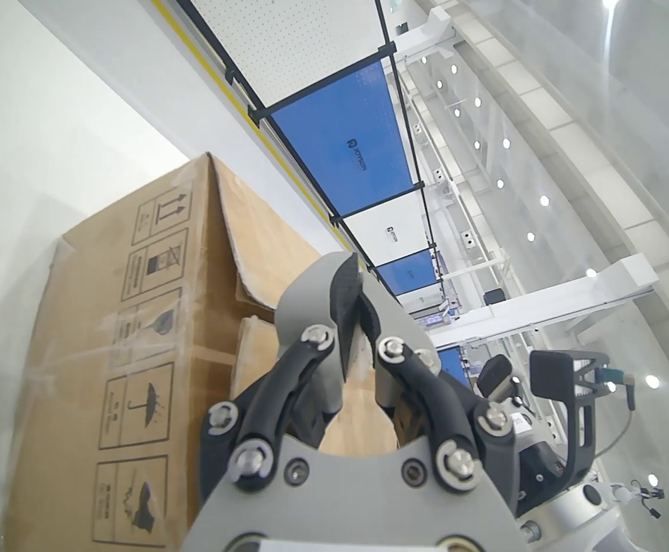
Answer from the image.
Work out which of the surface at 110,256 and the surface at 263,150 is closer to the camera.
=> surface at 110,256
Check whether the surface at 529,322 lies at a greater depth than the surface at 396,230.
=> Yes
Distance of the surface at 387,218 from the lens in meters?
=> 3.46
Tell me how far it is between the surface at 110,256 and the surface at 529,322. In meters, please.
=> 7.70
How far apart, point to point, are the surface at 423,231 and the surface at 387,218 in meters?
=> 0.67
